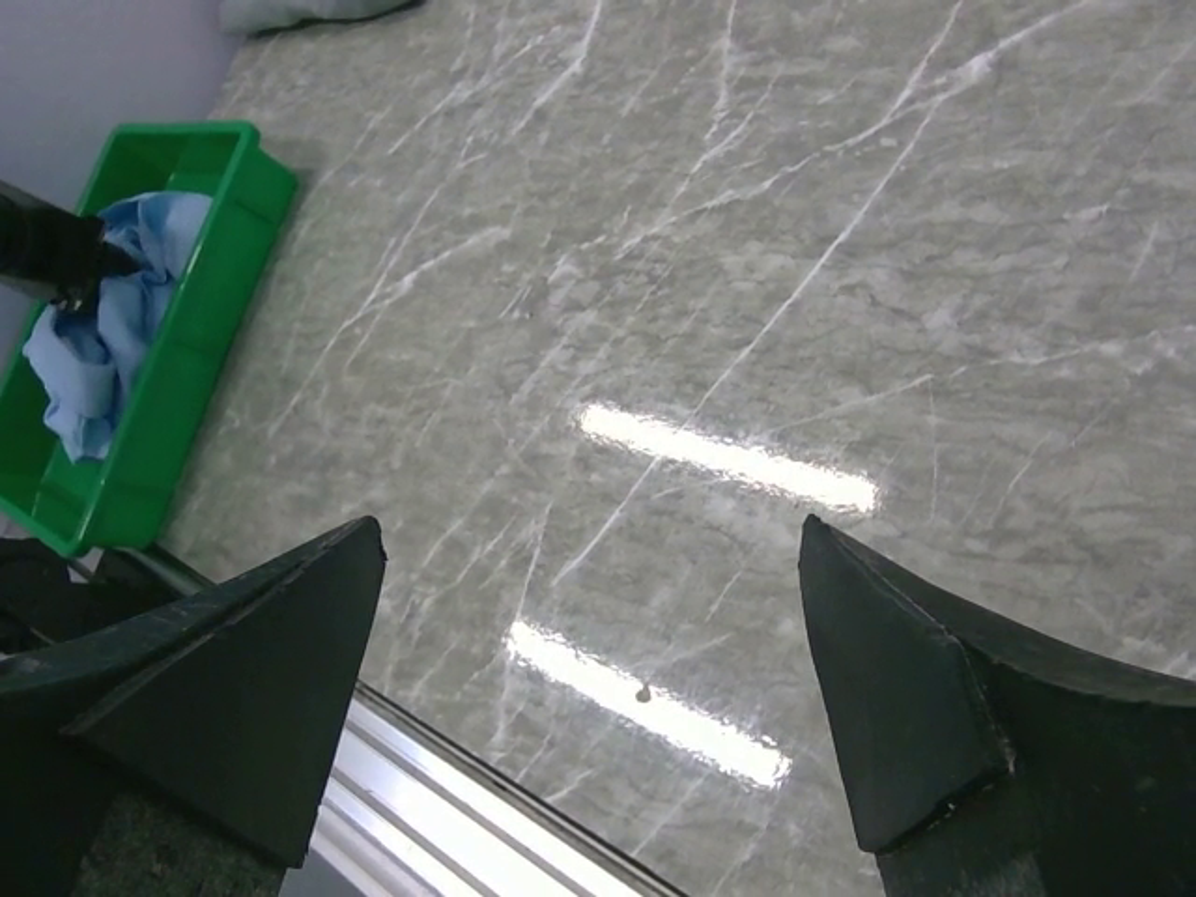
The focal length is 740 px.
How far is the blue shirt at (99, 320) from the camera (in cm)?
61.0
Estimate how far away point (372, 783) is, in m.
0.435
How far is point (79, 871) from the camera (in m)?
0.069
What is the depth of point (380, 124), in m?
0.607
